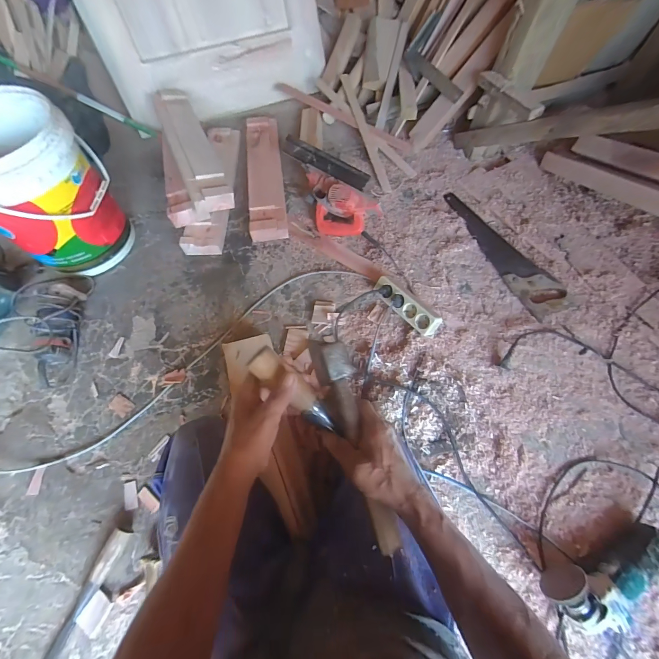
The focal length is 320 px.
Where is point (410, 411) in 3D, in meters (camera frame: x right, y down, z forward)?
(0.188, 0.191, 0.740)

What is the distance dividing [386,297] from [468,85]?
788 mm

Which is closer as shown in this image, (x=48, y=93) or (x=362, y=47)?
(x=48, y=93)

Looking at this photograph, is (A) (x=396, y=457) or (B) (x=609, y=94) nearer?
(A) (x=396, y=457)

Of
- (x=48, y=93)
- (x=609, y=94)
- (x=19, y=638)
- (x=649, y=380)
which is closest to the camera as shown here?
(x=19, y=638)

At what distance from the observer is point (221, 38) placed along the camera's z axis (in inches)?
44.86

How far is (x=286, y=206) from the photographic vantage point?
1.066m

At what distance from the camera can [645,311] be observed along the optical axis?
83.2 cm

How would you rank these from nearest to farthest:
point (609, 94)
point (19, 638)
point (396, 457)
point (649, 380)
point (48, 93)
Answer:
point (396, 457)
point (19, 638)
point (649, 380)
point (48, 93)
point (609, 94)

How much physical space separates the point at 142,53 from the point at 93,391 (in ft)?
3.736

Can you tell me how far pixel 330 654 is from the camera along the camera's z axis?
0.325 meters

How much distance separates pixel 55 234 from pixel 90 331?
0.854 feet

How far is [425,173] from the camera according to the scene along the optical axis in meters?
1.124

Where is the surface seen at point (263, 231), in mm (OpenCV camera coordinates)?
(-197, -293, 955)

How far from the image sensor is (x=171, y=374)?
2.690 ft

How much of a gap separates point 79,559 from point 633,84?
211.2 centimetres

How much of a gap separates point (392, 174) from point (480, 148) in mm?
334

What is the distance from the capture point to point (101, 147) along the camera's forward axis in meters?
1.185

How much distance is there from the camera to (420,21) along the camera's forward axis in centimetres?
116.6

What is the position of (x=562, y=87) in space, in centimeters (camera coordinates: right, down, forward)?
(81.2, -84.2, 111.0)

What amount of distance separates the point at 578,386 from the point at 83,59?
6.196 ft

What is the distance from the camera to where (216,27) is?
112.1 centimetres
